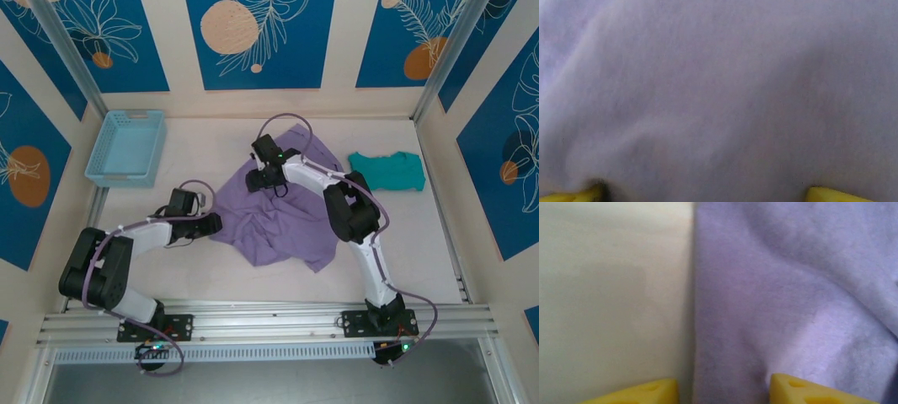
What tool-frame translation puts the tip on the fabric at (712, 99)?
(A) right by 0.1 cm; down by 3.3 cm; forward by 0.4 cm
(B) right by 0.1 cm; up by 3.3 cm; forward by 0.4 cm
B
